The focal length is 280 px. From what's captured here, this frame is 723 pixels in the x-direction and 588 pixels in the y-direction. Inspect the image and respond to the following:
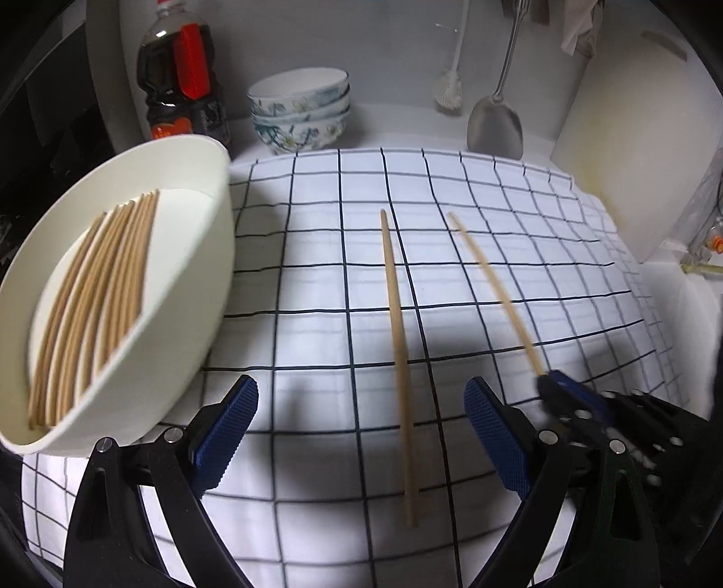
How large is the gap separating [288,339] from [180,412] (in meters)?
0.086

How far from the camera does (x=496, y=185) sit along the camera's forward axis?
0.277 metres

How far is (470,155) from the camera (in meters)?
0.279

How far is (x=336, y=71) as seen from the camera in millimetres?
241

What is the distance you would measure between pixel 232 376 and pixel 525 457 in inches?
6.09

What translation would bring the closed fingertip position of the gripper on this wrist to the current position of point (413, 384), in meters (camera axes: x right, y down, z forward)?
(0.031, 0.014, 0.027)

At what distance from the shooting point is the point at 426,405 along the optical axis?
0.495 feet

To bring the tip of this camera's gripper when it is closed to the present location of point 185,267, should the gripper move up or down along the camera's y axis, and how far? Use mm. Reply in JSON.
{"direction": "up", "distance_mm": 49}

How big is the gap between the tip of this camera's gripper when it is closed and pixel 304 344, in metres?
0.051

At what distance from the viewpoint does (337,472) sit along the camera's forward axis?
12.6 cm

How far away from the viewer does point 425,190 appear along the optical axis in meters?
0.261

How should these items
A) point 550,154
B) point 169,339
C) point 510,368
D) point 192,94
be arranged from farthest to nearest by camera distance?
1. point 550,154
2. point 192,94
3. point 510,368
4. point 169,339

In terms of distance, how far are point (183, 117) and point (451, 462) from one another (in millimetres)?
384

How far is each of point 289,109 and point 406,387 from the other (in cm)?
26.7

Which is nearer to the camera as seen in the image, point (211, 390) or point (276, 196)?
point (211, 390)

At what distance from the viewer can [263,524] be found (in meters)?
0.104

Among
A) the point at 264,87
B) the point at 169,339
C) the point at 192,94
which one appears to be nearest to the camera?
the point at 169,339

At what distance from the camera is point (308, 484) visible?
121 mm

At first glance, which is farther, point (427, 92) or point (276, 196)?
point (427, 92)

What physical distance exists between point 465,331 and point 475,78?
378 mm

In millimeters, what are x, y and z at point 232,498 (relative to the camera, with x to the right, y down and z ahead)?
(-69, 105, 110)

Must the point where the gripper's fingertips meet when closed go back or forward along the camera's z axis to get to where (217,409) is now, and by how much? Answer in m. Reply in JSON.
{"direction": "back", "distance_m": 0.049}

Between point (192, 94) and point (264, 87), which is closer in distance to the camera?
point (192, 94)

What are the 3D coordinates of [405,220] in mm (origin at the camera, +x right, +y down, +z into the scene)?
(38, -73, 237)

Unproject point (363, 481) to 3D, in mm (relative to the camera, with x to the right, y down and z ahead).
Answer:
(1, 94, 124)

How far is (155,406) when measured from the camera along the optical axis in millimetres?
105

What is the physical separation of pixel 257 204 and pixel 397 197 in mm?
135
